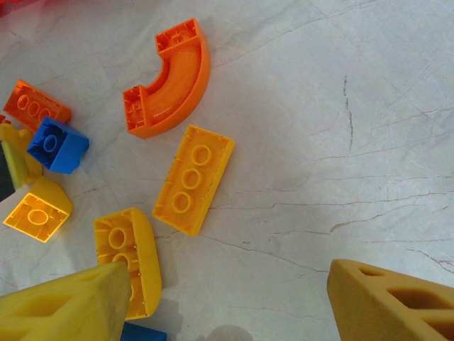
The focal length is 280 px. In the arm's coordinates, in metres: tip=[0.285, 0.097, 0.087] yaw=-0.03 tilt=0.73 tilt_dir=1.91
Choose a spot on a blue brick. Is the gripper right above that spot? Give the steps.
Blue brick: at (57, 145)
Spot straight below the gripper: (267, 257)
Offset right in the image: about -0.148 m
Offset up in the image: about 0.078 m
Image right, in the arm's axes = (cos(yaw), sin(yaw)) = (cos(-0.03), sin(-0.03)) = (1.000, -0.030)
Image up, in the arm's axes = (-sin(yaw), cos(yaw)) = (0.030, 1.000)
Move = offset right * image right + offset up * image up = -0.148 * (1.000, -0.030) + 0.078 * (0.030, 1.000) = (-0.146, 0.082) m
New position = tip + move = (0.285, 0.097) + (-0.146, 0.082) = (0.139, 0.179) m
Distance to move = sqrt((-0.146)^2 + 0.082^2) = 0.167 m
Lined up (within 0.02 m)? 0.167 >= 0.02, so no
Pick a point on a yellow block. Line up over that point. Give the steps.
Yellow block: at (123, 234)
Spot straight below the gripper: (267, 257)
Offset right in the image: about -0.084 m
Offset up in the image: about 0.013 m
Image right, in the arm's axes = (cos(yaw), sin(yaw)) = (cos(-0.03), sin(-0.03)) = (1.000, -0.030)
Image up, in the arm's axes = (-sin(yaw), cos(yaw)) = (0.030, 1.000)
Move = offset right * image right + offset up * image up = -0.084 * (1.000, -0.030) + 0.013 * (0.030, 1.000) = (-0.084, 0.016) m
New position = tip + move = (0.285, 0.097) + (-0.084, 0.016) = (0.201, 0.113) m
Distance to move = sqrt((-0.084)^2 + 0.016^2) = 0.086 m
Lined up before the move (within 0.02 m)? 0.086 >= 0.02, so no
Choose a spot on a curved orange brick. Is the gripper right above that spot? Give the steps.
Curved orange brick: at (157, 106)
Spot straight below the gripper: (267, 257)
Offset right in the image: about -0.069 m
Offset up in the image: about 0.099 m
Image right, in the arm's axes = (cos(yaw), sin(yaw)) = (cos(-0.03), sin(-0.03)) = (1.000, -0.030)
Image up, in the arm's axes = (-sin(yaw), cos(yaw)) = (0.030, 1.000)
Move = offset right * image right + offset up * image up = -0.069 * (1.000, -0.030) + 0.099 * (0.030, 1.000) = (-0.066, 0.101) m
New position = tip + move = (0.285, 0.097) + (-0.066, 0.101) = (0.219, 0.198) m
Distance to move = sqrt((-0.066)^2 + 0.101^2) = 0.121 m
Lined up (within 0.02 m)? 0.121 >= 0.02, so no
